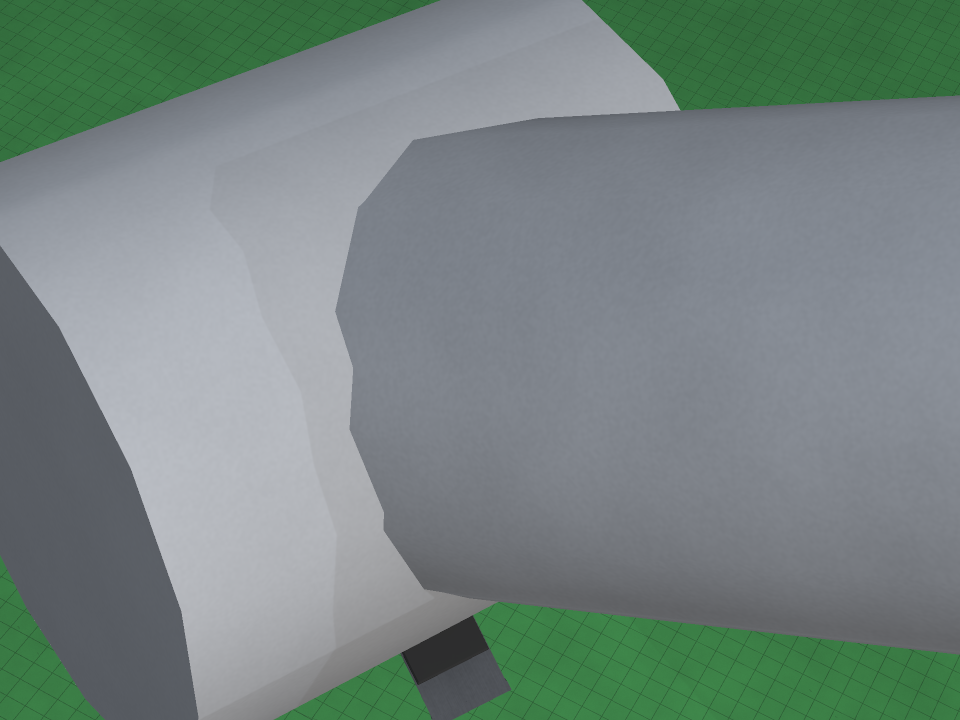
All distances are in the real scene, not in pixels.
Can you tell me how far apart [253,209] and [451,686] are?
23.2 centimetres

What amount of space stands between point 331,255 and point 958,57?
180.9 centimetres

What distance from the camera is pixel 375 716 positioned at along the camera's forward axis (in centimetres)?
147.9

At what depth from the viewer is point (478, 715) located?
1488 millimetres

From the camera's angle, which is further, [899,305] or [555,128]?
[555,128]

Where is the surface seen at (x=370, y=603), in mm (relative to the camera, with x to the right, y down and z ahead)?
(-15, 34, 300)

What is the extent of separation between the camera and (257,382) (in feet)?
0.92

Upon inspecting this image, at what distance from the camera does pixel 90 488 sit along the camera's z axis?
0.958 ft

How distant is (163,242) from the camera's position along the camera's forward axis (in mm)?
286

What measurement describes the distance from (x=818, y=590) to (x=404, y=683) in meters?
1.26

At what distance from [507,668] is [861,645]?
0.26 metres

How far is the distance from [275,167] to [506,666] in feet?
4.08

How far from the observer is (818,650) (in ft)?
5.09

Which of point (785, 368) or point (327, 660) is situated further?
point (327, 660)

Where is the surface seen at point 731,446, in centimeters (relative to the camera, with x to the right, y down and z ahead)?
(3.0, 1.0, 25.2)

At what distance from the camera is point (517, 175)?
0.28 metres

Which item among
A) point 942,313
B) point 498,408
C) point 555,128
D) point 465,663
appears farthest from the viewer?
point 465,663

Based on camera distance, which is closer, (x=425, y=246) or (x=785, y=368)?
(x=785, y=368)

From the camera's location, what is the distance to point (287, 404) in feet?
0.93

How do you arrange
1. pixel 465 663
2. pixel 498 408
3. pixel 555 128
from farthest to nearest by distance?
pixel 465 663, pixel 555 128, pixel 498 408

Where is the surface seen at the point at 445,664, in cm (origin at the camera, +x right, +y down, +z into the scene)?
(-0.8, 7.1, 49.6)

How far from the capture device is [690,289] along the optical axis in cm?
25.7

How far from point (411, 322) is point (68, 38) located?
1.69 metres
